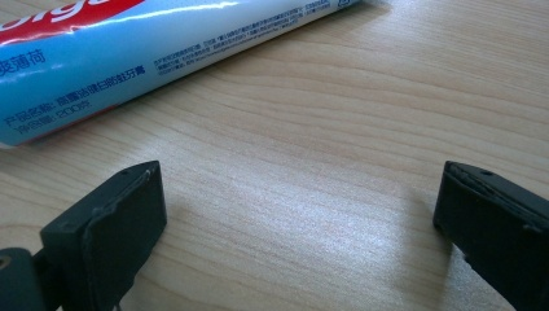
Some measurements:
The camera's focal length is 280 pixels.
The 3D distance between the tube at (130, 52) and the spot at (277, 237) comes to 8.3 centimeters.
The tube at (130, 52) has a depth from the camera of 9.9 centimeters.
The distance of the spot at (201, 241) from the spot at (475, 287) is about 9.0 centimeters.
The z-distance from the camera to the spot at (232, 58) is 13.1 centimeters.
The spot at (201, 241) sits 9.5 centimeters from the camera.
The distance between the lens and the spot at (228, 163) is 10.8 centimeters.
